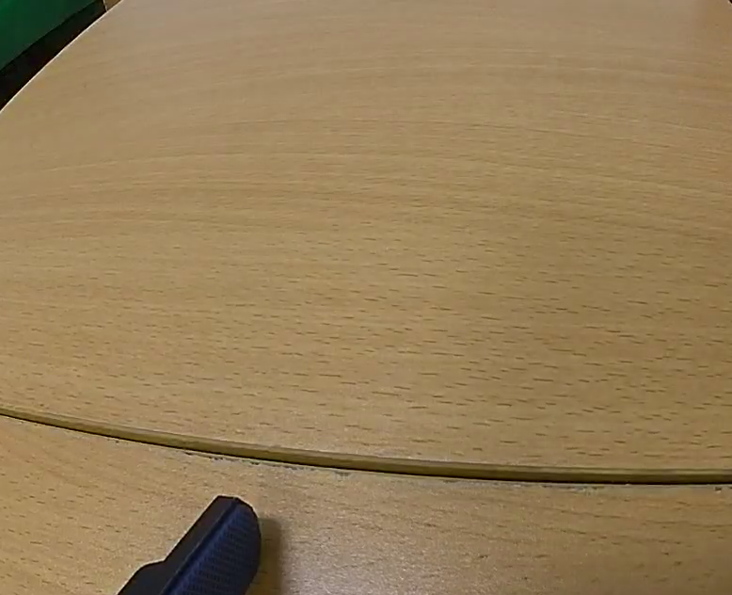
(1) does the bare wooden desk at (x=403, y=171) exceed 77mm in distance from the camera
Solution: Yes.
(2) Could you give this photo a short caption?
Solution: Pale wooden tabletops meeting at a seam
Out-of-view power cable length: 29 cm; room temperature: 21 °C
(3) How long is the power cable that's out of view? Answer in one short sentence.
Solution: The power cable is 29 cm long.
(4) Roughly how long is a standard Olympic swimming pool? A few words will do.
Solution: 50 metres long
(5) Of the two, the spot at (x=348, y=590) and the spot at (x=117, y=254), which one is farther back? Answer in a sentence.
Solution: Comparing the spot at (x=348, y=590) with the spot at (x=117, y=254), the object at greater depth is the spot at (x=117, y=254).
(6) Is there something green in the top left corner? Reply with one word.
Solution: Yes
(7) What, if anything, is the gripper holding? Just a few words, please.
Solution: Nothing that can be seen
